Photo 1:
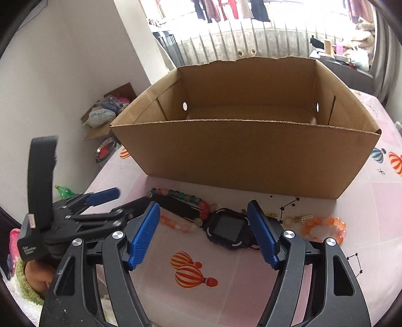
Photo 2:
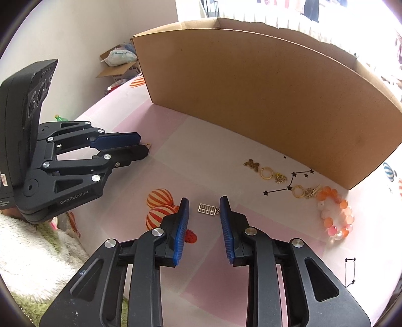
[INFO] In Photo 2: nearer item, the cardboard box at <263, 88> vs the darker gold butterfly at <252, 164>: the cardboard box
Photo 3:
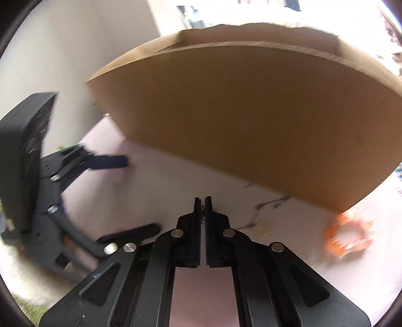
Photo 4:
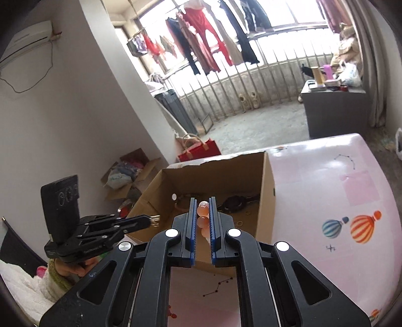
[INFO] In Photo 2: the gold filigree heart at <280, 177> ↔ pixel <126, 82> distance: 356 mm
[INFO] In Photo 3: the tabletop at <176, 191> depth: 121 mm
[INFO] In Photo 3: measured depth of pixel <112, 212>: 123 mm
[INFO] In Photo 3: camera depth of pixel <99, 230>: 113 mm
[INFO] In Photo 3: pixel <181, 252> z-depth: 68 mm
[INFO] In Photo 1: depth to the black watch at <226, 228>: 156 mm
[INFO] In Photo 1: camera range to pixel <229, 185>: 192 mm
